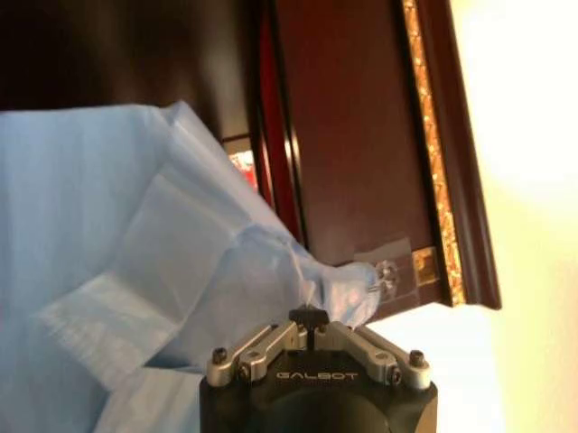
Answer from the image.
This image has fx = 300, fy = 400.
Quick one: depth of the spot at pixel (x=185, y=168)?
25.3 centimeters
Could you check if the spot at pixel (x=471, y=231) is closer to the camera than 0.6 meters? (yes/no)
yes
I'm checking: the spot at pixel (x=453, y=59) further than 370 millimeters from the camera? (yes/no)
no
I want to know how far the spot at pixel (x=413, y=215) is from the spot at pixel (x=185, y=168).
21.8 centimeters
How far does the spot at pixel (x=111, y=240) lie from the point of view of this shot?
25.1 centimeters
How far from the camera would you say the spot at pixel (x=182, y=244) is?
24.0 centimeters
